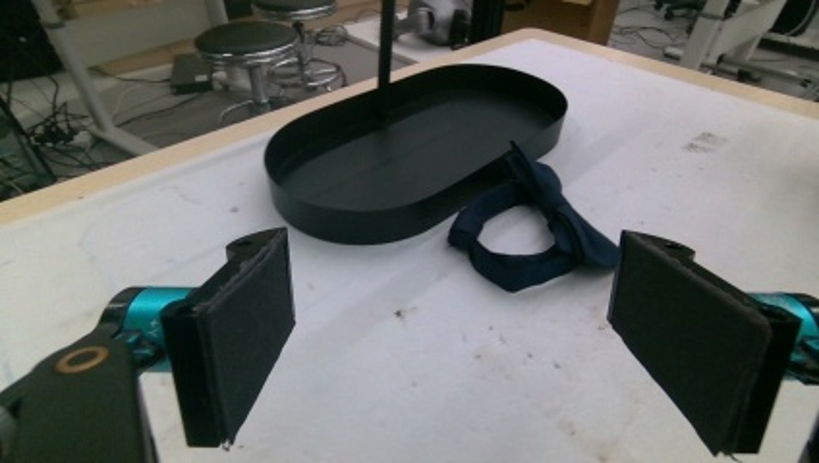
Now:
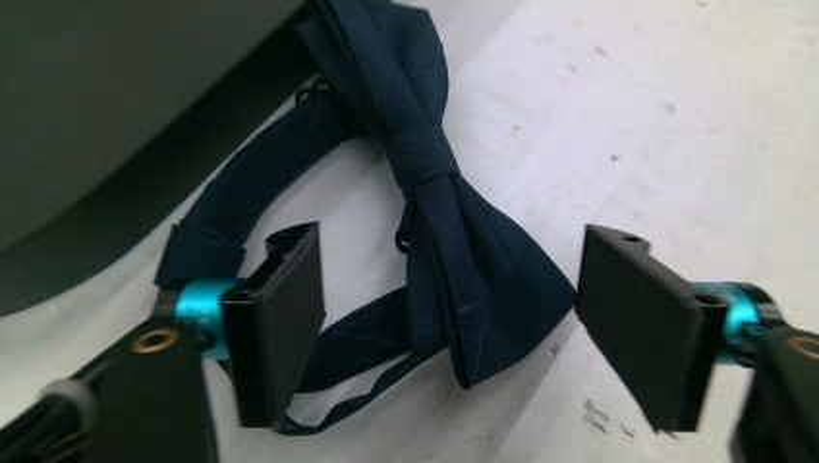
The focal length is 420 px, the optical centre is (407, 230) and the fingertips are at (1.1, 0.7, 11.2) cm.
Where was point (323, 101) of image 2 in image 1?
[513, 186]
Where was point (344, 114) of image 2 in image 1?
[519, 193]
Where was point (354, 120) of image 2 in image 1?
[525, 193]
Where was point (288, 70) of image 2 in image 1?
[495, 178]
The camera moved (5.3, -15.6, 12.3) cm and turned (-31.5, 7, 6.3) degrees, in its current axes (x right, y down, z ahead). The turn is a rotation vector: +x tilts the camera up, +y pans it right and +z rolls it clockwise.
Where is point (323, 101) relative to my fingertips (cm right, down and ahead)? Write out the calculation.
Match in image 1: (513, 186)
Lens distortion: small
With the camera's turn undone = (513, 186) rotated by (31.5, -7, -6.3) degrees = (457, -99)
Disparity in y = -99 − 101 = -200 px
Pixels from centre = -99 − 230 = -329 px
Depth = (focal length × move down − pixels from centre × move ahead) ÷ disparity = (420 × (-15.6) − (-329) × 12.3) ÷ (-200) = (-6552 − (-4046.7)) ÷ (-200) = -2505.3 ÷ (-200) = 12.5 cm
Right of the camera = (x − centre x) × depth ÷ focal length = (323 − 407) × 12.5 ÷ 420 = -2.5 cm
Down from the camera = (y − centre y) × depth ÷ focal length = (101 − 230) × 12.5 ÷ 420 = -3.8 cm
From the fingertips = (right, down, depth) − fingertips = (-2.5, -3.8, 12.5) − (1.1, 0.7, 11.2) = (-3.6, -4.5, 1.3) cm
Would the fingertips close on that exact spot? no
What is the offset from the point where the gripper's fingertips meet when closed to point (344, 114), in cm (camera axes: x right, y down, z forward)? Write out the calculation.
Match in image 1: (519, 193)
Lens distortion: small
With the camera's turn undone = (519, 193) rotated by (31.5, -7, -6.3) degrees = (464, -89)
Disparity in y = -89 − 114 = -203 px
Pixels from centre = -89 − 230 = -319 px
Depth = (focal length × move down − pixels from centre × move ahead) ÷ disparity = (420 × (-15.6) − (-319) × 12.3) ÷ (-203) = (-6552 − (-3923.7)) ÷ (-203) = -2628.3 ÷ (-203) = 12.9 cm
Right of the camera = (x − centre x) × depth ÷ focal length = (344 − 407) × 12.9 ÷ 420 = -1.9 cm
Down from the camera = (y − centre y) × depth ÷ focal length = (114 − 230) × 12.9 ÷ 420 = -3.6 cm
From the fingertips = (right, down, depth) − fingertips = (-1.9, -3.6, 12.9) − (1.1, 0.7, 11.2) = (-3.0, -4.3, 1.7) cm
Would the fingertips close on that exact spot? no
